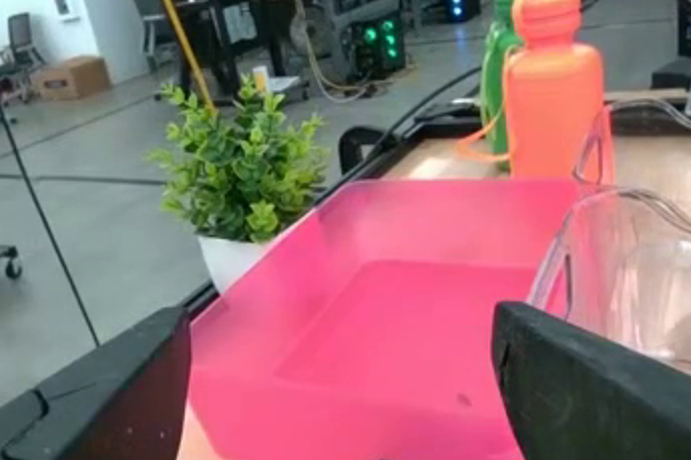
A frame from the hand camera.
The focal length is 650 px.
Would you say the small leafy plant located at (244, 163) is left or right of the gripper?
left
What is the depth gap between the gripper fingertips and the pink tray located at (342, 344), along the approach direction only? [m]
about 0.282 meters
how far is the hand from the orange bottle located at (551, 77) at the finger tips
[m]
about 0.399 meters
Work out how far the small leafy plant located at (244, 163) is from the camera's viewpoint. [m]
about 0.444 meters
what in-plane offset gets the end effector aligned with the pink tray located at (342, 344) in the wrist cam view
[m]
right: 0.031 meters and down: 0.176 meters
